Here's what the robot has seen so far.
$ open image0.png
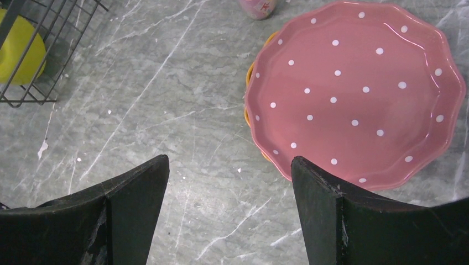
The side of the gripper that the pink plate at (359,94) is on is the right.
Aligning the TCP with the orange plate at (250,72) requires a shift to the right.
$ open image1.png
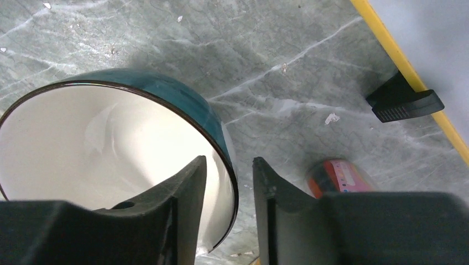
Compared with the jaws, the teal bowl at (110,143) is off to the left.
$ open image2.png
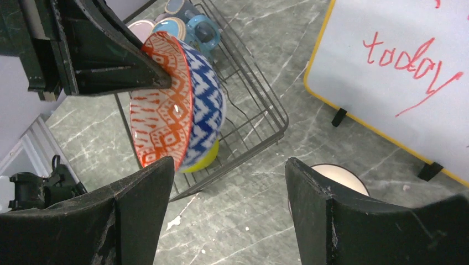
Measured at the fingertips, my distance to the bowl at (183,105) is 11.3 cm.
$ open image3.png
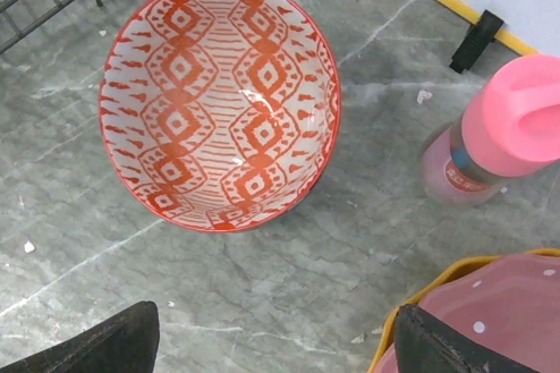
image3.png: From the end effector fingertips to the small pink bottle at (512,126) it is 11.2 cm.
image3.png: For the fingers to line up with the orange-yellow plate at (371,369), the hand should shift 4.9 cm to the right.
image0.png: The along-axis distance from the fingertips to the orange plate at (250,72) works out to 15.3 cm.
